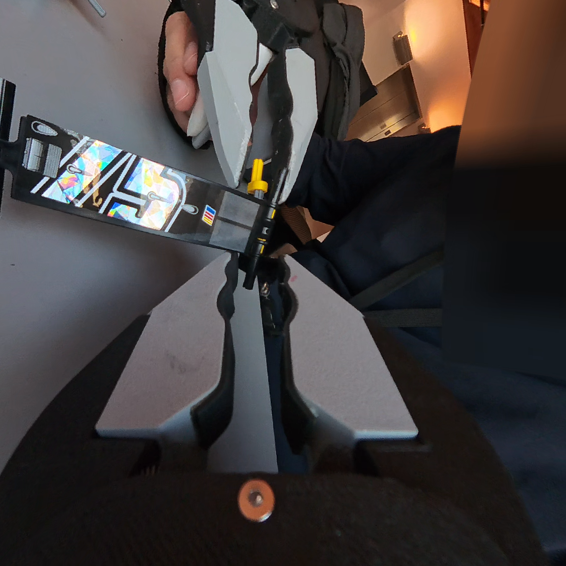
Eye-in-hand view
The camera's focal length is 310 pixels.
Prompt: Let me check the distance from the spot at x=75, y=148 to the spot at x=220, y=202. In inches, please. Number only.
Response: 1.9

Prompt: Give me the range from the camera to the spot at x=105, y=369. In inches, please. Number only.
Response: 2.9

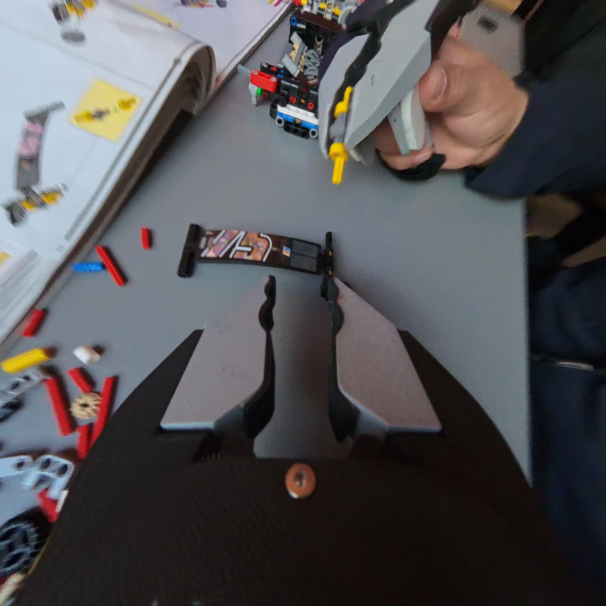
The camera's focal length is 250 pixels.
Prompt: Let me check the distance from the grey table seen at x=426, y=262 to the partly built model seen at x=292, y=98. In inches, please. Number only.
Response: 7.2

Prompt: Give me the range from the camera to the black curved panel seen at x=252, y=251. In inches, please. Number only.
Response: 6.5

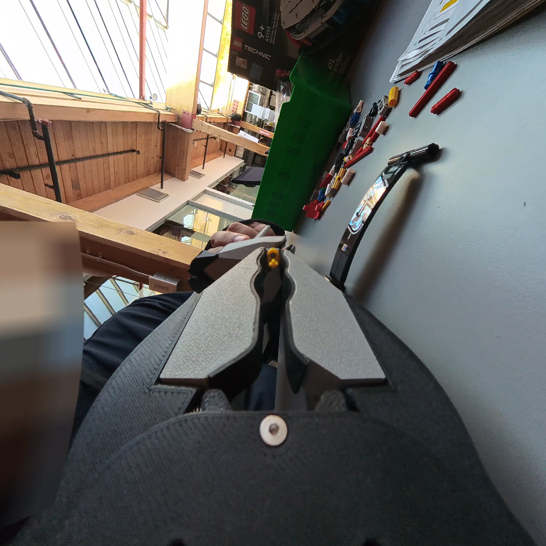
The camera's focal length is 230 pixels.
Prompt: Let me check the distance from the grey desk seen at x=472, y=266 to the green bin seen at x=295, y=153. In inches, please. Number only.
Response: 15.0

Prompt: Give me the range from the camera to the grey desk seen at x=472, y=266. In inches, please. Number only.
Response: 3.3

